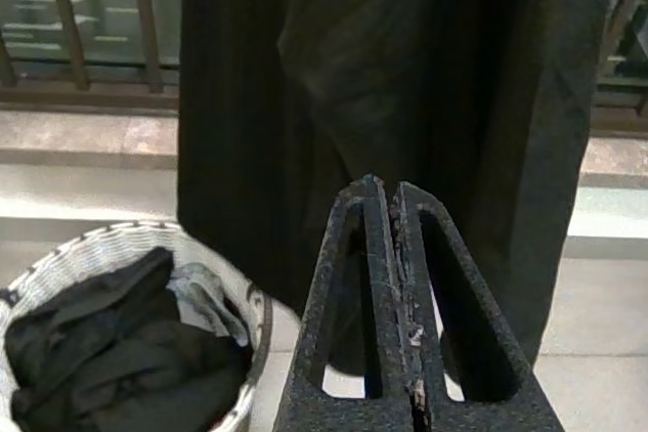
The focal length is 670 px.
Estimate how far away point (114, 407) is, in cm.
82.3
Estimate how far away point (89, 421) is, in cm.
82.0
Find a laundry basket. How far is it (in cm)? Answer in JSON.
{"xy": [108, 247], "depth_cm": 96.3}
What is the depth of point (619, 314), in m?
1.312
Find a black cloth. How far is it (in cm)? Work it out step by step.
Position in the image: (130, 378)
Edges: (23, 431), (193, 327)
Apparent span = √((193 − 23)² + (431 − 327)²) = 199 px
Physical span ≈ 24.9 cm
Distance = focal length × physical span ÷ apparent span = 670 × 24.9 ÷ 199 = 83.8 cm
